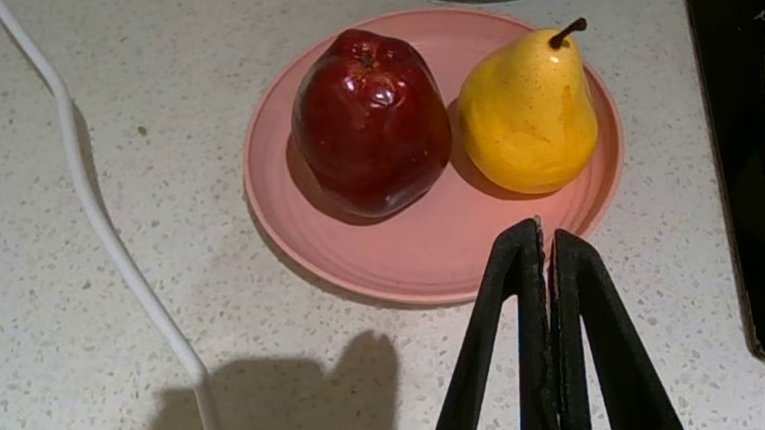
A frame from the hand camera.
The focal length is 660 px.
To centre the yellow pear in view, should the wrist camera pan right or left?
Answer:
right
To approach the yellow pear, should a gripper at the image's centre head left or right in the picture?
Answer:
right
